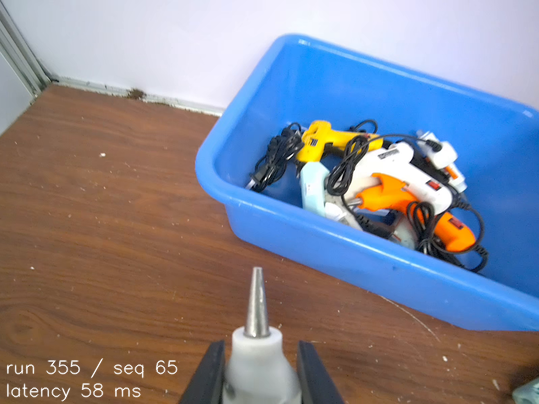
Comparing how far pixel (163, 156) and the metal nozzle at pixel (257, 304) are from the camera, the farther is pixel (163, 156).
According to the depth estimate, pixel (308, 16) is 335 millimetres from the camera.
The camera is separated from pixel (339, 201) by 295 millimetres.
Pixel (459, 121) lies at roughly 367 millimetres from the camera.
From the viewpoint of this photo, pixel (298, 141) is 344 millimetres away.
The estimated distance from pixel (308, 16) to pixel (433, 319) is 408 millimetres.
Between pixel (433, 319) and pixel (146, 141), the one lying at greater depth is pixel (146, 141).
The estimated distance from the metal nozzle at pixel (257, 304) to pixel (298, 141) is 292 millimetres.
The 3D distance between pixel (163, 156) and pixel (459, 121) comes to 455 millimetres.
